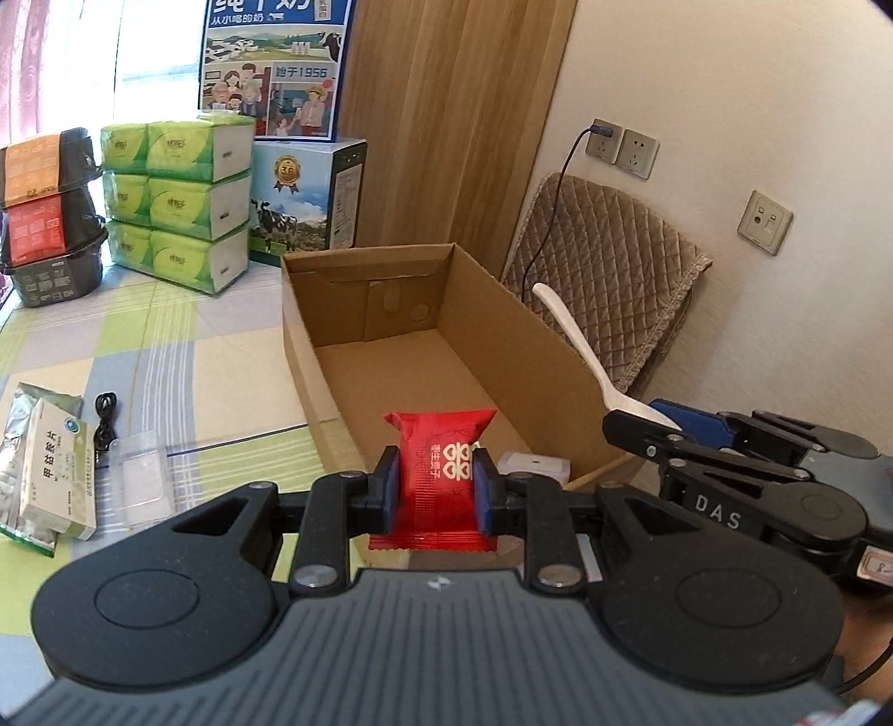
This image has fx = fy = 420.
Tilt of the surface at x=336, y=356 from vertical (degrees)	88 degrees
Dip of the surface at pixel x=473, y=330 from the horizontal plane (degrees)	89 degrees
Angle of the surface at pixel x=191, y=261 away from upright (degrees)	3 degrees
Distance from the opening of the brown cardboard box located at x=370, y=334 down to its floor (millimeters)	130 millimeters
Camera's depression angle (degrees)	38 degrees
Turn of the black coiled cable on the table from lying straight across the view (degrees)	58 degrees
